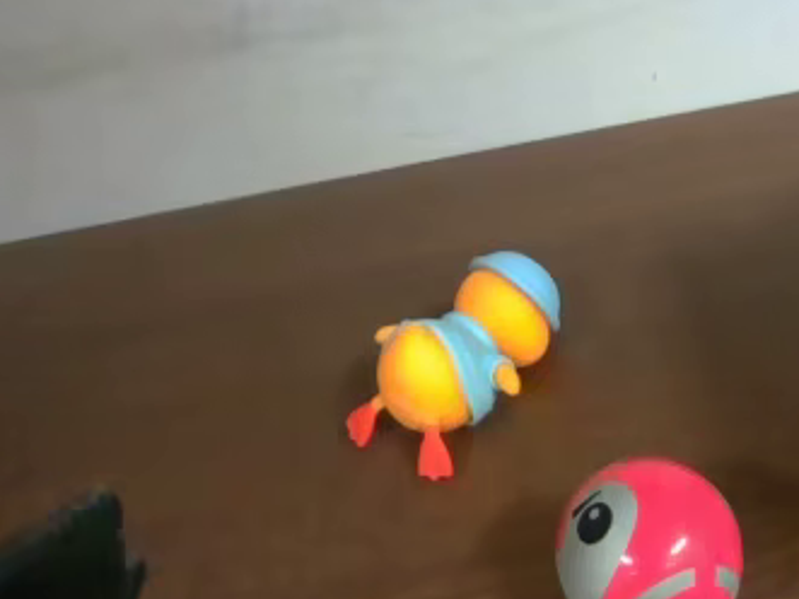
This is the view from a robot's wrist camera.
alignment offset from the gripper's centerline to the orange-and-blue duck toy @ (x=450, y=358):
3cm left, 12cm down
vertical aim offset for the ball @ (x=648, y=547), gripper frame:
10cm down
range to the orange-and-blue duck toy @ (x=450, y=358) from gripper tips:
24cm
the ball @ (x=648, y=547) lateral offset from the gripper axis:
4cm right
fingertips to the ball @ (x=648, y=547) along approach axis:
9cm
